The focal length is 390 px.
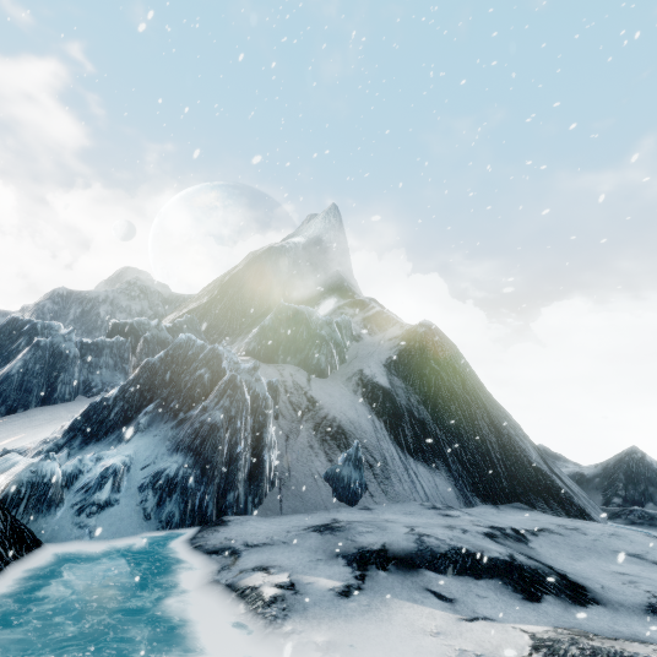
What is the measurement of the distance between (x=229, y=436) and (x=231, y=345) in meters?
20.9

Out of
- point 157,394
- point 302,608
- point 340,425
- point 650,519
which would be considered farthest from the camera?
point 650,519

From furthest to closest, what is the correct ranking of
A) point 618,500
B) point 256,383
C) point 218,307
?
point 218,307, point 618,500, point 256,383

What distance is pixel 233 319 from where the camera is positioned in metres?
37.0

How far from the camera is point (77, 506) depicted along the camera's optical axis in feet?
31.0

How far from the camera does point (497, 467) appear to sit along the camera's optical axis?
19198 millimetres

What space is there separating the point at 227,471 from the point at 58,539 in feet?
15.7

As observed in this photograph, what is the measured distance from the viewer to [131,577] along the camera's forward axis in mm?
7711

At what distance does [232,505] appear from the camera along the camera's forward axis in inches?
471

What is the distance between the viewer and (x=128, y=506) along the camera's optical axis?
1006 centimetres

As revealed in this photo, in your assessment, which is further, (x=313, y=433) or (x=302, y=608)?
(x=313, y=433)

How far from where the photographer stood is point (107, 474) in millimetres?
10288

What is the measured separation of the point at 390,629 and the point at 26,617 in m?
5.19

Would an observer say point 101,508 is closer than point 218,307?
Yes

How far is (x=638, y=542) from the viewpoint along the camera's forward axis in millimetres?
12532

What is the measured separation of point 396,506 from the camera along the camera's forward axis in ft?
45.6

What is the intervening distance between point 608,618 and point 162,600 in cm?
751

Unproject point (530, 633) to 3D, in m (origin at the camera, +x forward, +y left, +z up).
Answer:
(5.88, -2.92, -4.38)

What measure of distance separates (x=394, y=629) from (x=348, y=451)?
1009 cm

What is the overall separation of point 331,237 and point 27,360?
3597 centimetres

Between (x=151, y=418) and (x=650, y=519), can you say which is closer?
(x=151, y=418)

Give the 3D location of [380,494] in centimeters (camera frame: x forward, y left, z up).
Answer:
(1460, -191, -599)

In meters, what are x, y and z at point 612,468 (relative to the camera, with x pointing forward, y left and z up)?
(27.89, -20.09, -9.86)
